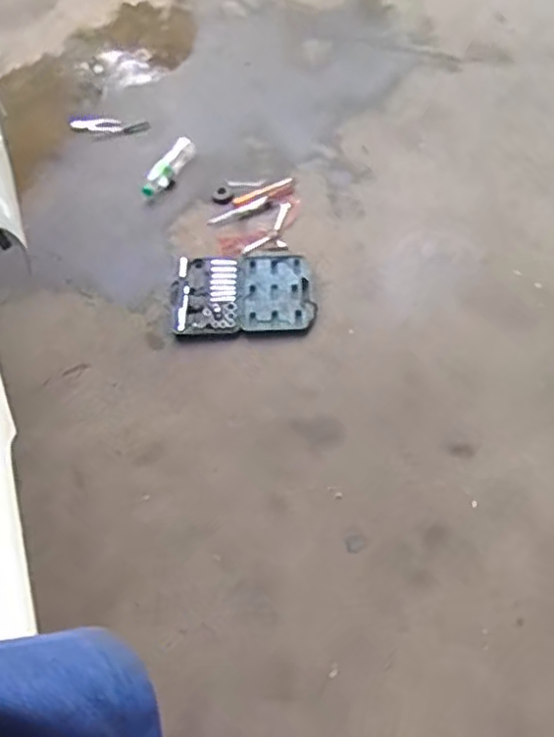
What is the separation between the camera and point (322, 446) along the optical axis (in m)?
1.509

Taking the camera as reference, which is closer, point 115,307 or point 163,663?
point 163,663

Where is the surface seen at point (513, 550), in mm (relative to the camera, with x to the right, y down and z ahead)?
(507, 389, 1355)

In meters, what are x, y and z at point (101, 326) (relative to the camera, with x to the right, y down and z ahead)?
(-0.433, -0.095, 1.733)

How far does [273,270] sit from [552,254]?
2.448 feet

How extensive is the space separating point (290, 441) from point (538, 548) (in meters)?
0.595

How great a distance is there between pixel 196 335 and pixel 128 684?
1475 millimetres

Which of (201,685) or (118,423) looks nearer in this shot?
(201,685)

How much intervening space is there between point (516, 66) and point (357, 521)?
5.058 ft

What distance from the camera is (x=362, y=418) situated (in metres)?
1.539

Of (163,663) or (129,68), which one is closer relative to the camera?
(163,663)

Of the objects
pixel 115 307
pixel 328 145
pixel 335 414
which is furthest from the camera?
pixel 328 145

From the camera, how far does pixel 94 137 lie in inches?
81.81

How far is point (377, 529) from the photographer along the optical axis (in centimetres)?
138.7

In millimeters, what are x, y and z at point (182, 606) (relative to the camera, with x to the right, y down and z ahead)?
(-195, 493, 1344)

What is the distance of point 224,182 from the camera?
1.985m

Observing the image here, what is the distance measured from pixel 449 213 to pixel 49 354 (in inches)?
44.45

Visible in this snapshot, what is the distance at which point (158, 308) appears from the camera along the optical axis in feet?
5.825

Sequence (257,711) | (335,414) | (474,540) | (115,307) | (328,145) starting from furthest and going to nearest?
(328,145), (115,307), (335,414), (474,540), (257,711)

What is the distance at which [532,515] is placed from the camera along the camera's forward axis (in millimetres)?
1385

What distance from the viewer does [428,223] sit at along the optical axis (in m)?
1.883

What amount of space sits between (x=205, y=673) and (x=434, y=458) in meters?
0.673

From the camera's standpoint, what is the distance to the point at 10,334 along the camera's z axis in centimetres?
173.1
